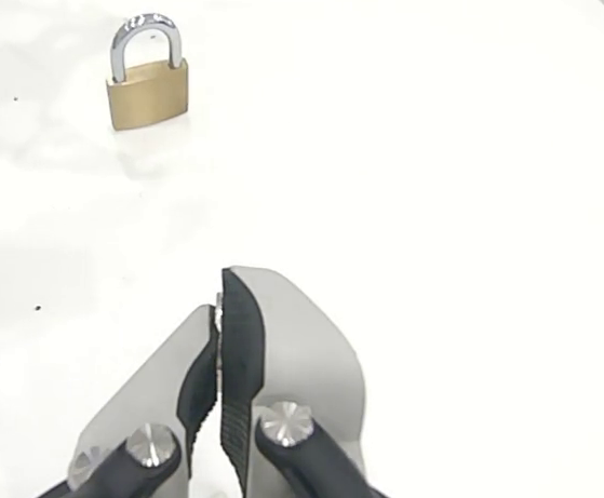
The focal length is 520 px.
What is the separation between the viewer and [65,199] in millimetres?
255

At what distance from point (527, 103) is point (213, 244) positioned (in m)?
0.228

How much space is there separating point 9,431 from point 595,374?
26.6 cm

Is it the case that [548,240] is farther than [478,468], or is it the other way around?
[548,240]

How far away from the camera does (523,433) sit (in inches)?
9.43

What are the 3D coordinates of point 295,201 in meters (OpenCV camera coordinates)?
(-0.002, -0.024, 0.284)

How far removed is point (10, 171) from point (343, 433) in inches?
9.62

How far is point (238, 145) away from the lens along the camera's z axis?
0.976 ft

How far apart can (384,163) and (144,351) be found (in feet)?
0.565

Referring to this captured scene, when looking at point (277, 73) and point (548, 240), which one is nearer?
point (548, 240)

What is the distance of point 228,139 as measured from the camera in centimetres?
29.9

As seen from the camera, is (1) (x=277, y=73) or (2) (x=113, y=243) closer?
(2) (x=113, y=243)

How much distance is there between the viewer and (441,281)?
0.275 metres

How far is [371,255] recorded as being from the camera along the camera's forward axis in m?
0.274

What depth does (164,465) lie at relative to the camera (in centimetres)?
7.3

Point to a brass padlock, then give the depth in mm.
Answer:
(148, 83), 273 mm

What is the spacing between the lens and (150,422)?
7.8 centimetres

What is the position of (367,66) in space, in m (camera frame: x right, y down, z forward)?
(0.042, -0.114, 0.356)
